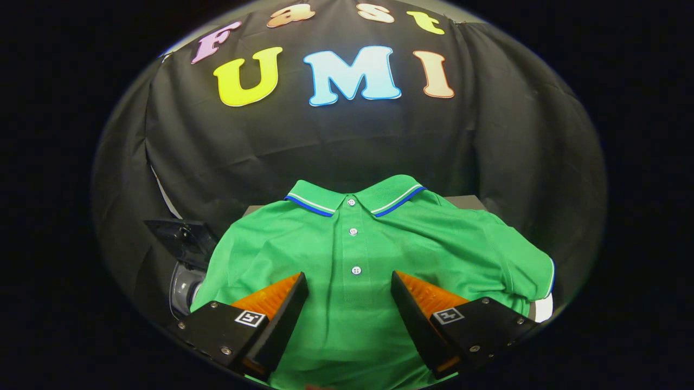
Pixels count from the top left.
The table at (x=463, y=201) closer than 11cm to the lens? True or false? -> false
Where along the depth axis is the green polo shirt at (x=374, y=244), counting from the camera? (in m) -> 0.180m
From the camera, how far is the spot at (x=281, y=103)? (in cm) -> 56.8cm
